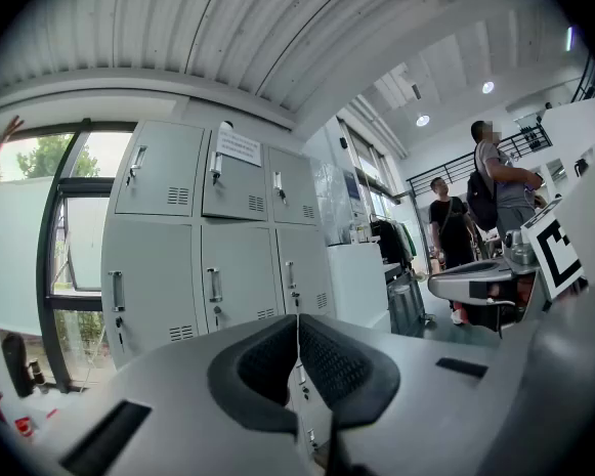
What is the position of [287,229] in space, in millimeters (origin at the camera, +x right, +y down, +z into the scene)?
(-46, -37, 694)

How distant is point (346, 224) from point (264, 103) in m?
1.543

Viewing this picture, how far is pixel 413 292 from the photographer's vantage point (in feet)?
4.870

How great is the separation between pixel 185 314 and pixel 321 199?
89.4 centimetres

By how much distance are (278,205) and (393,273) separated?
140.8cm

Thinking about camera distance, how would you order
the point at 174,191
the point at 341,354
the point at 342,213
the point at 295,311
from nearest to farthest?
the point at 341,354
the point at 174,191
the point at 295,311
the point at 342,213

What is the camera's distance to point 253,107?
127.0cm

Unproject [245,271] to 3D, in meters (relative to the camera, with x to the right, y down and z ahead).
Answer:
(-0.186, 0.121, 0.533)

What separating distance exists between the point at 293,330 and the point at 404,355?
0.227 ft

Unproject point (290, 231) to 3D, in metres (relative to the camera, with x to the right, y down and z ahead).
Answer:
(-0.033, -0.028, 0.703)

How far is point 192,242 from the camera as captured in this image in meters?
0.447

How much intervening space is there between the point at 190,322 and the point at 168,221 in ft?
1.061

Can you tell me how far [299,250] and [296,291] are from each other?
0.184m

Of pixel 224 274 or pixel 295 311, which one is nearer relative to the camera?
pixel 224 274

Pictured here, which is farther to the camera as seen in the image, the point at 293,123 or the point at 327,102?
the point at 293,123

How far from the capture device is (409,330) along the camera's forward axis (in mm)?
1232

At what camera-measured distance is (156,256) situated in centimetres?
36.7

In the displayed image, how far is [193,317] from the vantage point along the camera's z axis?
0.390 meters

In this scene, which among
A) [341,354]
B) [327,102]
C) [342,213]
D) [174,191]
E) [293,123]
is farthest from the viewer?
[293,123]

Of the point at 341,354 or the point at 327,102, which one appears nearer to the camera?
the point at 341,354

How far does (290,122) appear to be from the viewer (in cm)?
155.7

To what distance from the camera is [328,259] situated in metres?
0.797

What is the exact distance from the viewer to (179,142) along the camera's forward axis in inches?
18.77
